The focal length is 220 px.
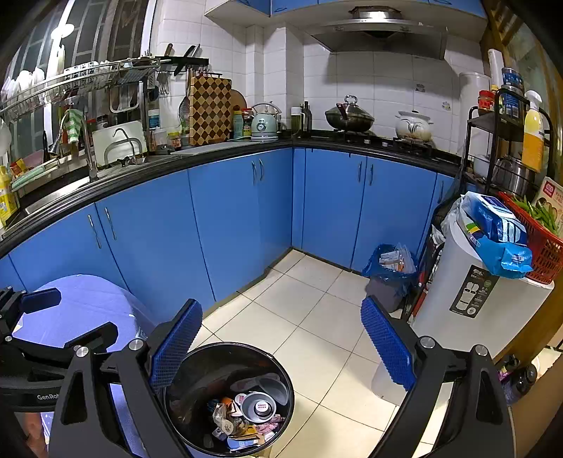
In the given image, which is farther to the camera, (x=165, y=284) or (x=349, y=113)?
(x=349, y=113)

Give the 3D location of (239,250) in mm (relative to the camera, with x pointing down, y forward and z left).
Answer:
(59, 1089, 214)

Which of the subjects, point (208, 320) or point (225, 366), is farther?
point (208, 320)

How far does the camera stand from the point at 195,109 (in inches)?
38.21

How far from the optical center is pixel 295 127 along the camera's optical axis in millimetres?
1462

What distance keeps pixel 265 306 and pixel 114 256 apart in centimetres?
78.7

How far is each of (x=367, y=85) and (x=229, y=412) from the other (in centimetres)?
189.1

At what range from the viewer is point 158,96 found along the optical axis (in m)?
0.825

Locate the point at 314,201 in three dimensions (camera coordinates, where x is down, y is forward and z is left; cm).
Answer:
(-22.7, 129.4, -20.2)

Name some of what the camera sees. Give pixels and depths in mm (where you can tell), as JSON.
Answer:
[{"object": "bin", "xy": [183, 373], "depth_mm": 317}, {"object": "white pot", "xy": [413, 127], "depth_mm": 913}, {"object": "red basket", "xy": [545, 247]}, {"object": "floor", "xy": [317, 338], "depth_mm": 932}, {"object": "kettle", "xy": [266, 123], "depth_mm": 1305}, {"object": "wok", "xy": [348, 118], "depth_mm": 1076}]

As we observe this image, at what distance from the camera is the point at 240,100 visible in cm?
135.2

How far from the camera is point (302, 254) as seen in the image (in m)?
1.546

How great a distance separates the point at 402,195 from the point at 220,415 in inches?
44.51

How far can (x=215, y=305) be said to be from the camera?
42.91 inches

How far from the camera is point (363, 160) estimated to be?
3.263 feet

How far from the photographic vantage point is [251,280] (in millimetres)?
1243

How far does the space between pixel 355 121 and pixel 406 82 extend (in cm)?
58.4

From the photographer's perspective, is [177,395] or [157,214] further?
[157,214]
